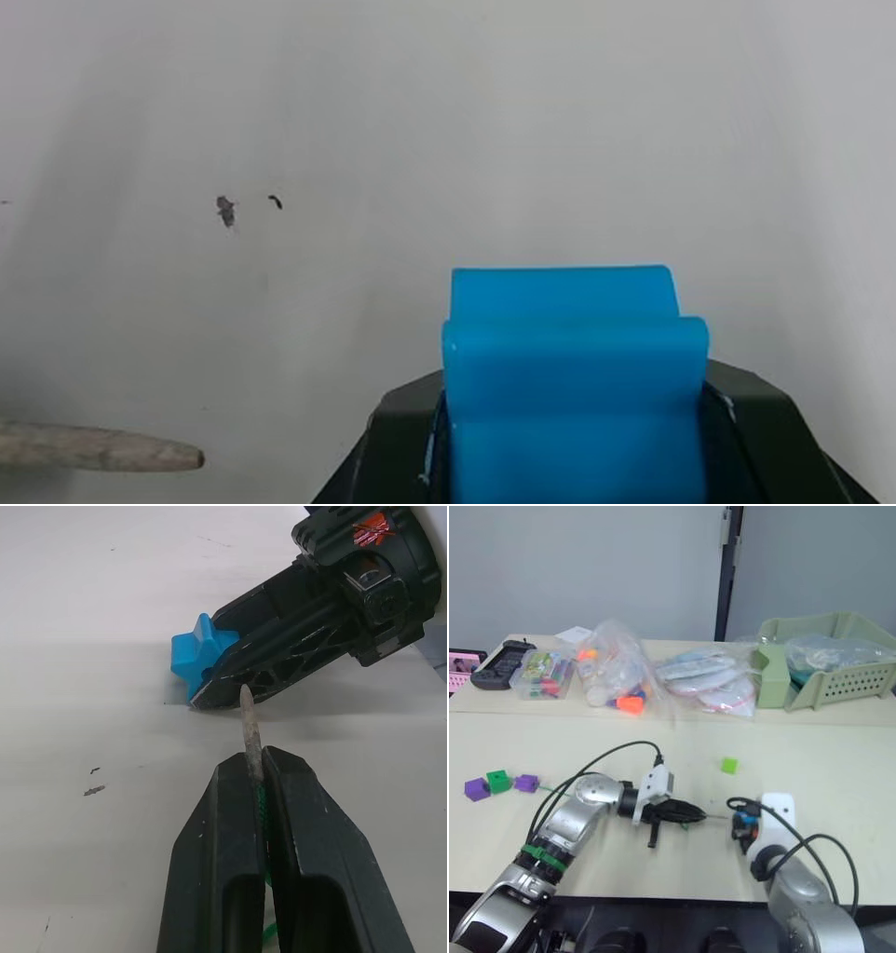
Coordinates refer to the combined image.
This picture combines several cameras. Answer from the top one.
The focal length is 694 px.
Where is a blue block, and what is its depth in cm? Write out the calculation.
Position in the image: (577, 394)
Opposite edges: (447, 396), (701, 392)
Span in the image = √((701 − 447)² + (396 − 392)²) = 254 px
Actual span ≈ 2.9 cm
Distance from the camera = focal length × actual span ÷ span in the image = 694 × 2.9 ÷ 254 = 7.9 cm
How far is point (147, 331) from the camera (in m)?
0.115
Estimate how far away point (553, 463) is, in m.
0.079
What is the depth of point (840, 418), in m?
0.097
